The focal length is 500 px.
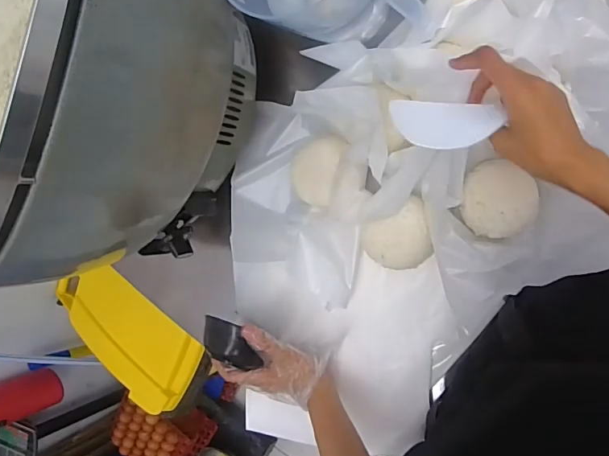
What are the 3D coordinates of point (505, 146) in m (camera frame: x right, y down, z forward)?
(0.171, -0.069, 0.395)

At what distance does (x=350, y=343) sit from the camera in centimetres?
59.5

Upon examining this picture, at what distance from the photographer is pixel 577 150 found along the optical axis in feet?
1.15

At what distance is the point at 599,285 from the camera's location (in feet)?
1.43

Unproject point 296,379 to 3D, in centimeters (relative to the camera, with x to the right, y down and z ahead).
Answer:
(-1.2, 17.8, 56.2)

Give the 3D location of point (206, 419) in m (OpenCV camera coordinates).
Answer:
(-0.344, 0.657, 1.586)

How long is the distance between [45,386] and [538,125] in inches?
57.21

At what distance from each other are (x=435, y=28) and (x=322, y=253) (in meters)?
0.28

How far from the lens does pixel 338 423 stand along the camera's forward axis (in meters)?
0.53

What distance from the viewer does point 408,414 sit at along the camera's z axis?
1.865 feet

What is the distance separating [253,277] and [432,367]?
25.3 centimetres

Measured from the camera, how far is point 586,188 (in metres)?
0.35

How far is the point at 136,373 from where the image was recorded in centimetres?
107.4

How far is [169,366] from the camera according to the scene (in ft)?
3.45

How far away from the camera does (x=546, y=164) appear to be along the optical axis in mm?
363
